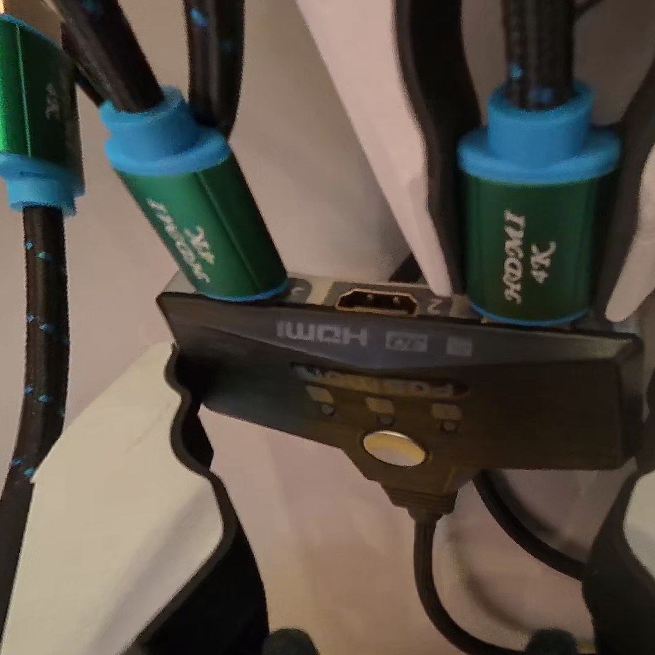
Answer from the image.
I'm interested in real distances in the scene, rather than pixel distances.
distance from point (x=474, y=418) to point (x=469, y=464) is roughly 18 millimeters
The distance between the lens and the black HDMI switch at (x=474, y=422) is 92 millimeters.
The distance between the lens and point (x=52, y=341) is 107 millimeters.
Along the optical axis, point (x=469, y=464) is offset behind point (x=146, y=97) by 30 millimeters.
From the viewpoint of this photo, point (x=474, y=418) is 91 millimeters away.
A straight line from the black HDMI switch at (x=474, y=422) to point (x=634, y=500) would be 32 millimeters long.
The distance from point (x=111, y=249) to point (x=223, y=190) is 140 millimeters.
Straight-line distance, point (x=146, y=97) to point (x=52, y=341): 54 millimeters.
